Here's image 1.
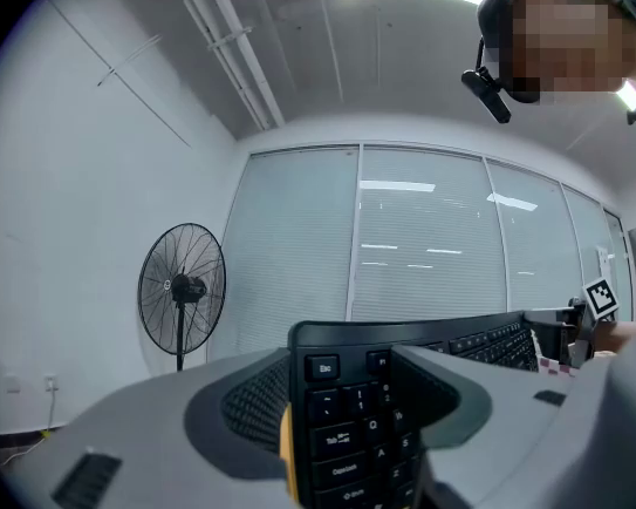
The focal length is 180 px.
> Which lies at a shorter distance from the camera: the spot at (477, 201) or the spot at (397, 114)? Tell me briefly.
The spot at (477, 201) is closer.
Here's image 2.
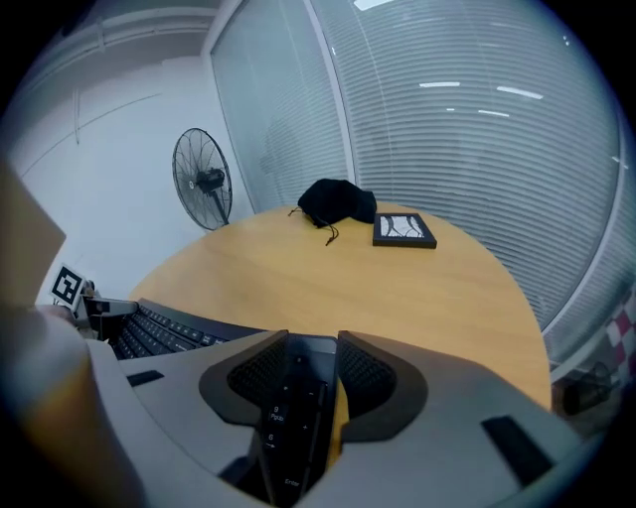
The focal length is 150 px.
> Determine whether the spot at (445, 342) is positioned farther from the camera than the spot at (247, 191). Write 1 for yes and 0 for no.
0
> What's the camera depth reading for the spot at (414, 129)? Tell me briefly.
0.330 m from the camera.
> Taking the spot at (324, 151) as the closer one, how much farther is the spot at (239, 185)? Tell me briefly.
The spot at (239, 185) sits 0.489 m further back.
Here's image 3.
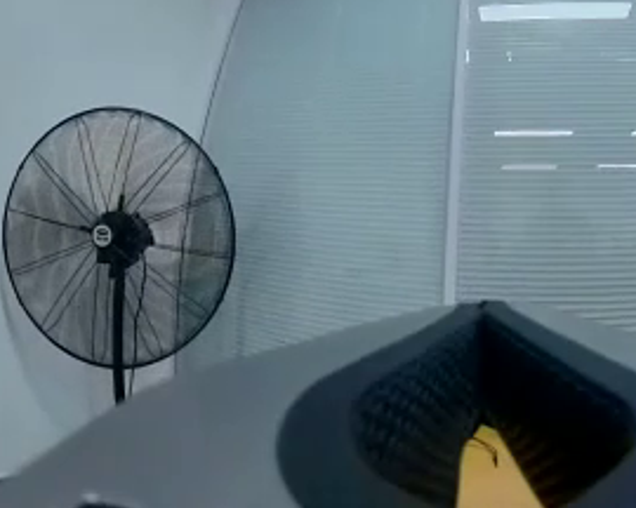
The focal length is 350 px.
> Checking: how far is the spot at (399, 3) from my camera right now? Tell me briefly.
Around 0.976 m.
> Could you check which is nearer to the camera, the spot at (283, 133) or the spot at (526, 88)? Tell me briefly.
The spot at (526, 88).
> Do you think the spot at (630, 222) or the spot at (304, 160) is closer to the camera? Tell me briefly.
I'd say the spot at (630, 222).
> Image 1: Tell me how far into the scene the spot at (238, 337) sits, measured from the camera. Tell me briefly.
The spot at (238, 337) sits about 1.079 m away.
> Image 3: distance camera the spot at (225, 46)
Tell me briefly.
I'd estimate 1.316 m.
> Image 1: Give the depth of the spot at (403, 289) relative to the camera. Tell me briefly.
About 0.927 m.
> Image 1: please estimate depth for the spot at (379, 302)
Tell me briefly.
Approximately 0.943 m.
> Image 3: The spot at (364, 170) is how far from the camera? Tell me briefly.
I'd estimate 1.068 m.
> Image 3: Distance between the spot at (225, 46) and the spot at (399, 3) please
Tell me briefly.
About 0.716 m, straight-line.
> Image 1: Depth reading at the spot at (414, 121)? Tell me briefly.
About 1.160 m from the camera.
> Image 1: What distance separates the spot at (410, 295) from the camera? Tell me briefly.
Estimated at 0.906 m.
